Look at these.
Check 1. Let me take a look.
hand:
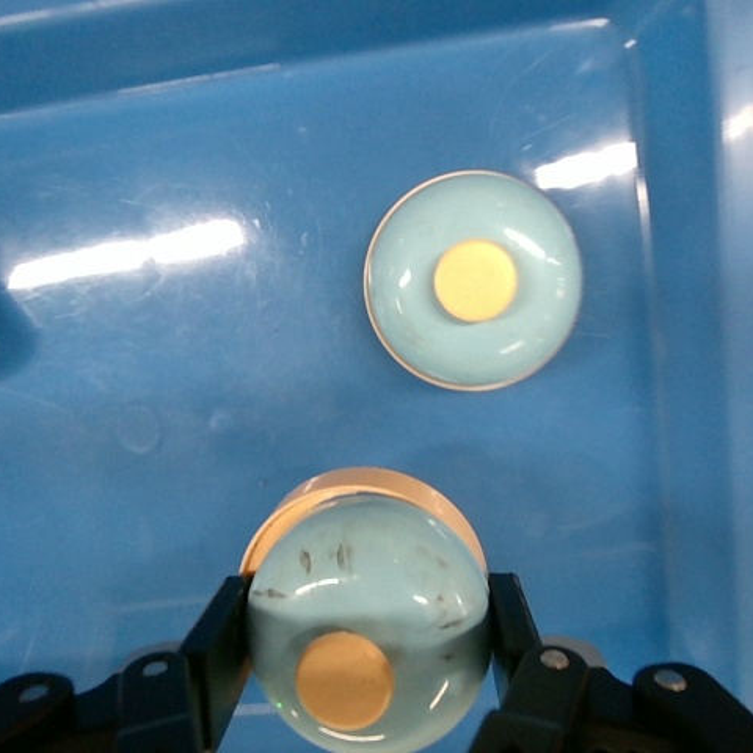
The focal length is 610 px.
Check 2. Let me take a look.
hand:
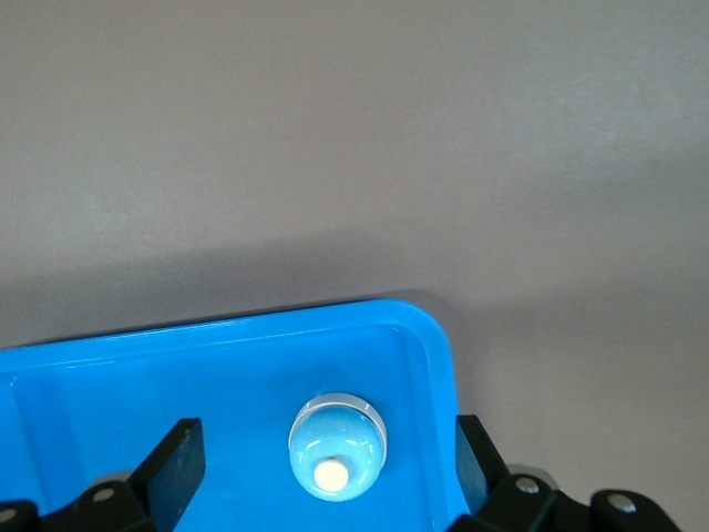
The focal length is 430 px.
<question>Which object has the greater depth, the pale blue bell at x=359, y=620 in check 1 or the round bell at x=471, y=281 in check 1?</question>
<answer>round bell</answer>
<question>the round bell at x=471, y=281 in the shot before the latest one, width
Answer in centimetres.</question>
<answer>5.8</answer>
